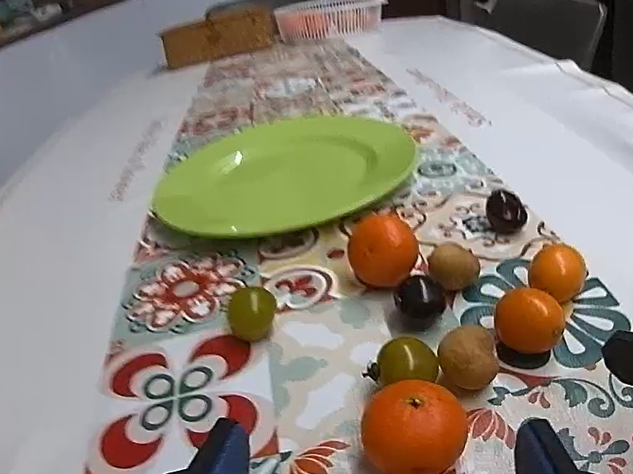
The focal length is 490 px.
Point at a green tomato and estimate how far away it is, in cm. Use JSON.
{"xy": [252, 307], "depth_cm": 24.5}
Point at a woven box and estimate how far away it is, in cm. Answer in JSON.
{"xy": [238, 30], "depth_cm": 93.8}
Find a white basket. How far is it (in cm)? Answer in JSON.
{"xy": [336, 16], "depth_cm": 95.2}
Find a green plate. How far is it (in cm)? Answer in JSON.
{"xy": [291, 174], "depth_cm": 40.2}
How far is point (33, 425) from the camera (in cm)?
21.7
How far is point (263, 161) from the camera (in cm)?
43.1
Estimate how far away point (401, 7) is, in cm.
222.7
